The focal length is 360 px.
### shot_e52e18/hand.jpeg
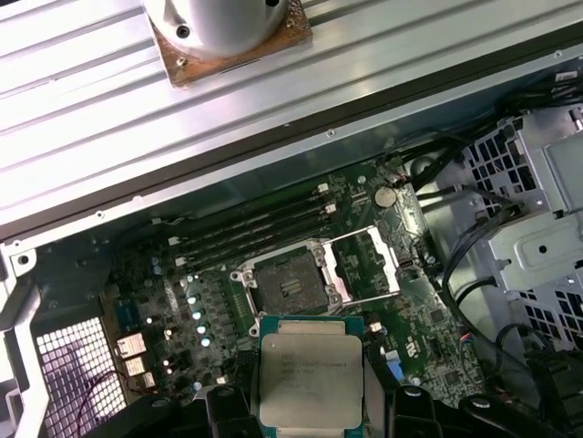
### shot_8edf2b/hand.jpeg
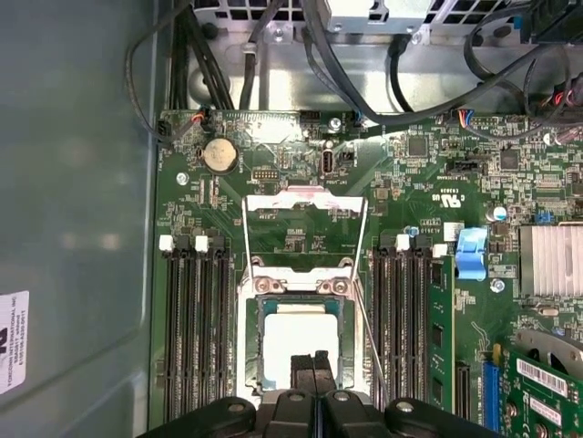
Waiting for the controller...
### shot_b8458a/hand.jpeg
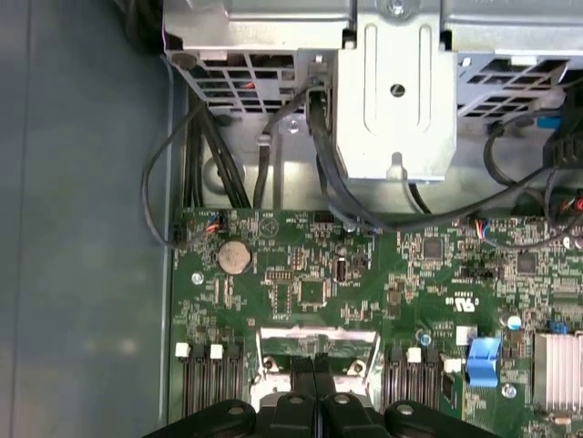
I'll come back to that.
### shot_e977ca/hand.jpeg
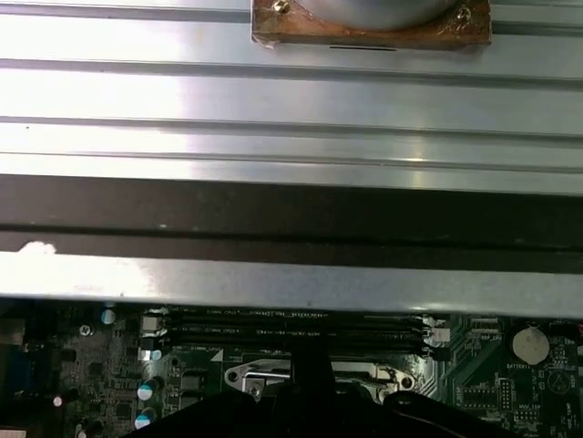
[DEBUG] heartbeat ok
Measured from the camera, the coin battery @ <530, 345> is 19.3 cm away.
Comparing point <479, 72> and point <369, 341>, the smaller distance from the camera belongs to point <369, 341>.
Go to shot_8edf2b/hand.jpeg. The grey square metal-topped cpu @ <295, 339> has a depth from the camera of 20.9 cm.
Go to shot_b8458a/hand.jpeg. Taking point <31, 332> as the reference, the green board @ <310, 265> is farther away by 11.1 cm.
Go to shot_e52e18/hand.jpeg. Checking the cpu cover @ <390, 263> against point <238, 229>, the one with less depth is the cpu cover @ <390, 263>.
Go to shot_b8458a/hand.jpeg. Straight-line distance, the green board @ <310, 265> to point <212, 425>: 14.0 cm.
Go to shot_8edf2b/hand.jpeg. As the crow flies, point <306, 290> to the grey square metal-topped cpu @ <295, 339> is 2.9 cm.
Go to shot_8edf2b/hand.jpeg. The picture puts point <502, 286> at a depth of 21.8 cm.
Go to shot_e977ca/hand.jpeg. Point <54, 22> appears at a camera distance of 23.9 cm.
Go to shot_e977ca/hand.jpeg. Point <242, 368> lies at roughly 19.4 cm from the camera.
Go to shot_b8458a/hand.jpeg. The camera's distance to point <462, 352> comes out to 22.2 cm.
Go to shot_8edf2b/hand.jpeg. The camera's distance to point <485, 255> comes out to 22.2 cm.
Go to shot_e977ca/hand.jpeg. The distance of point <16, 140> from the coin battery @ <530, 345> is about 33.4 cm.
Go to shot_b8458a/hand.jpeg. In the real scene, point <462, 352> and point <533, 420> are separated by 5.9 cm, point to point.
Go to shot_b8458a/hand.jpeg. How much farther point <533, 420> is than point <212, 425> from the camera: 12.7 cm.
